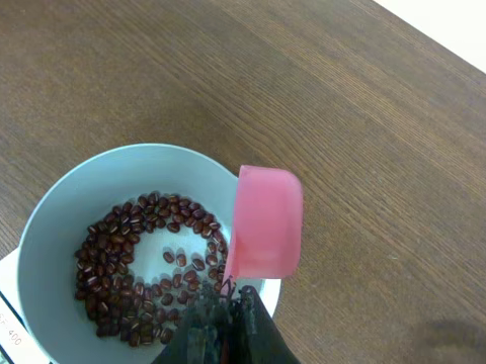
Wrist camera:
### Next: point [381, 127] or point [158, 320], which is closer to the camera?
Closer: point [158, 320]

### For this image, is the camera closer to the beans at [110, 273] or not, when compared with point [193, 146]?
yes

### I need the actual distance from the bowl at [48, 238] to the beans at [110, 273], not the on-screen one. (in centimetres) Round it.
Straight line: 4 centimetres.

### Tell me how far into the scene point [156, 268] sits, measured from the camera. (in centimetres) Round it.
Maybe 20 centimetres.

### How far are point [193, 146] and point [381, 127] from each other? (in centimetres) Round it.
Around 18 centimetres.

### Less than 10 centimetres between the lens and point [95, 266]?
no

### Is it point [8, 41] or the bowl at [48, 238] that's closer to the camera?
Looks like the bowl at [48, 238].

